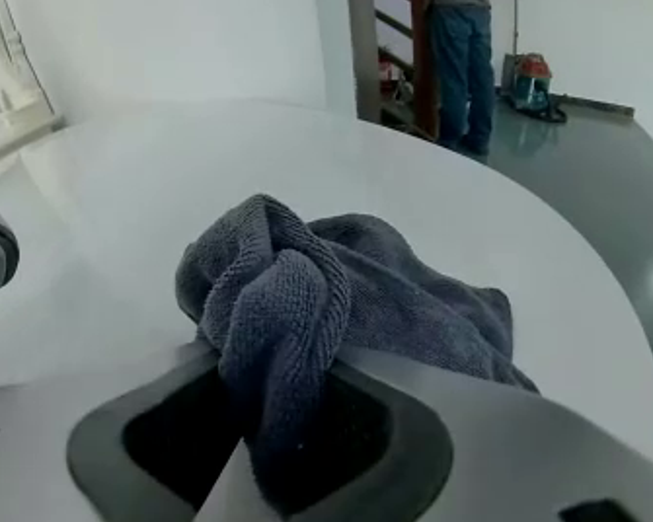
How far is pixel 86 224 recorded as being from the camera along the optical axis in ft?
0.76

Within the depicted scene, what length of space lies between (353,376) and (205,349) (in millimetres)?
46

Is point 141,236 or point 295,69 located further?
point 295,69

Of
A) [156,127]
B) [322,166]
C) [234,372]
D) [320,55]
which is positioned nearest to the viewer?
[234,372]

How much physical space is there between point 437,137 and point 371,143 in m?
1.62

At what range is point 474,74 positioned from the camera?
1339mm

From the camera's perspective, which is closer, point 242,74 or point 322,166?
point 322,166

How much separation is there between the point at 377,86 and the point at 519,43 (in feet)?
8.60

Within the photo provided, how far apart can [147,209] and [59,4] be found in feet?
3.04

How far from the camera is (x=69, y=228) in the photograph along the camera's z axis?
23.0 cm

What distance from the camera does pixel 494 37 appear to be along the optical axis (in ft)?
6.72

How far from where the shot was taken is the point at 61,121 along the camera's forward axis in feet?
2.78

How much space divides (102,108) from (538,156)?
2.33m

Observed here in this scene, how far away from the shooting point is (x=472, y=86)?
1396 mm

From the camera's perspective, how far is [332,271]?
10.1 centimetres

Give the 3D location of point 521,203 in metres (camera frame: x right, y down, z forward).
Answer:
(0.140, -0.035, 0.195)

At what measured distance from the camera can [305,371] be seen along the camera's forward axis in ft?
0.28

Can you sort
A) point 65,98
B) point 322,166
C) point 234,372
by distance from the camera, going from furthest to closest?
point 65,98 → point 322,166 → point 234,372

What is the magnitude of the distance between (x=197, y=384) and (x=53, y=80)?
4.594ft

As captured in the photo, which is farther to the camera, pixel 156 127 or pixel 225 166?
pixel 156 127

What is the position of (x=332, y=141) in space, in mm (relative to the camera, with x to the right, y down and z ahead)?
(9, -123, 288)

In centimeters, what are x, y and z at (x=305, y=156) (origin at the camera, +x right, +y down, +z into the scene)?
(-1.9, -10.0, 27.1)

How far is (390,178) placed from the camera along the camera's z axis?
231 millimetres
